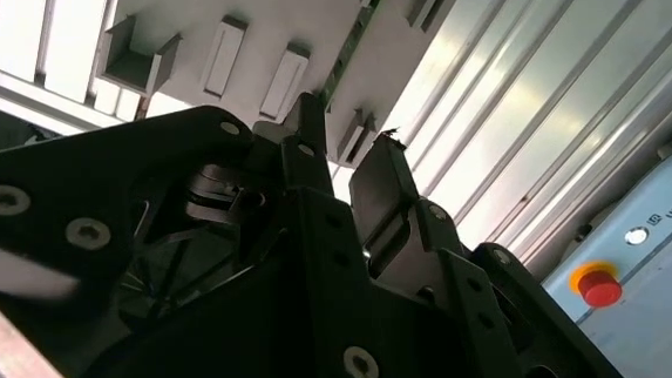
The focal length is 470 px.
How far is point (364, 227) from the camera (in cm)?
13.5
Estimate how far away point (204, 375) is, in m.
0.061
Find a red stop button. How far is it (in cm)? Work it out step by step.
Position in the image: (601, 290)
Opposite edges: (592, 272), (608, 305)
Size in the image = sqrt((608 - 592)^2 + (305 - 272)^2) = 37 px
Real size: about 3.0 cm
Distance = focal length * real size / size in the image = 470 * 3.0 / 37 = 38.1 cm
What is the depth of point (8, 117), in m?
1.298
